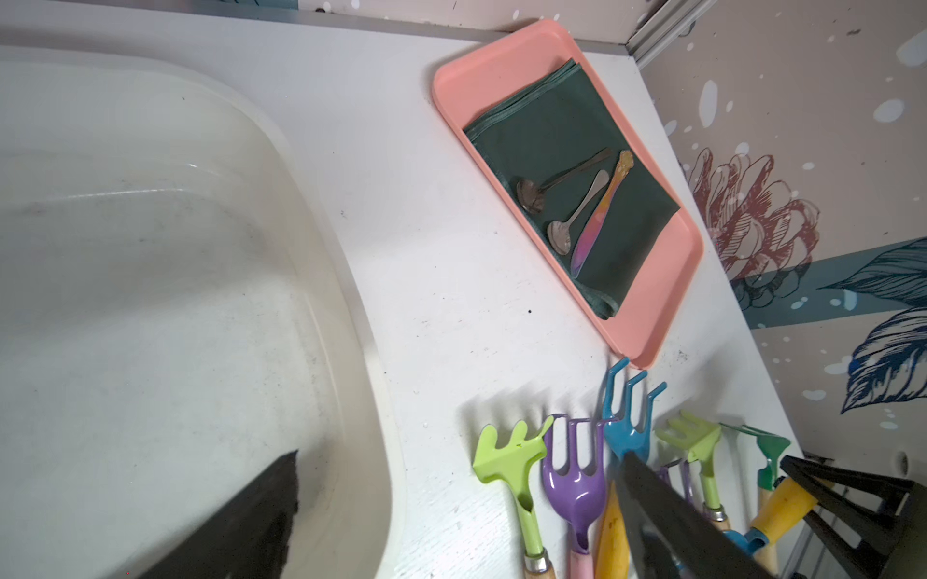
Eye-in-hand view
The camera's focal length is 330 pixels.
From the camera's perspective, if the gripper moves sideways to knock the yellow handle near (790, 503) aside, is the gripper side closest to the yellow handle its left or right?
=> right
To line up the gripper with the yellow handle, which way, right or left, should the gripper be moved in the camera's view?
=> right
